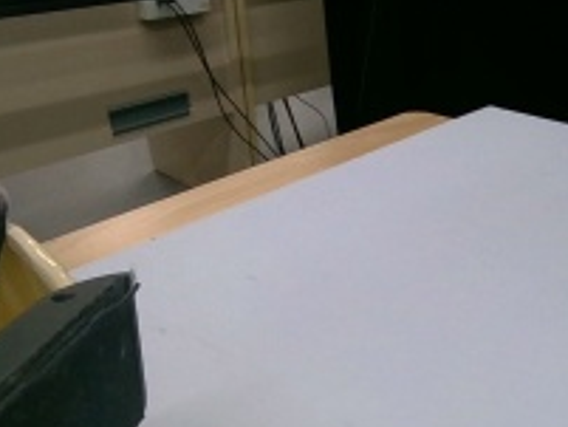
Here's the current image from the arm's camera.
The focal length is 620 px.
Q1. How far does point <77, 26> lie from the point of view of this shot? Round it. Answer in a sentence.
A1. From where the picture was taken, point <77, 26> is about 1.4 m away.

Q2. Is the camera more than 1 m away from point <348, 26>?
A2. Yes.

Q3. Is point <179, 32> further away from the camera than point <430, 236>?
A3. Yes.

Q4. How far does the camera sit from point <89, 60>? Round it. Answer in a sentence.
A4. The camera sees point <89, 60> at a depth of 1.5 m.

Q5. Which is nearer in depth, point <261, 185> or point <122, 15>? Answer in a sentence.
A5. In the comparison between point <261, 185> and point <122, 15>, the closer to the camera is point <261, 185>.

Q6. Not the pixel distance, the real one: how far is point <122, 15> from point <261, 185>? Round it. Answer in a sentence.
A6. A string stretched from point <122, 15> to point <261, 185> would measure 1.1 m.

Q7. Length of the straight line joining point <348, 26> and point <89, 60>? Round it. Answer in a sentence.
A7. The distance from point <348, 26> to point <89, 60> is 0.6 m.

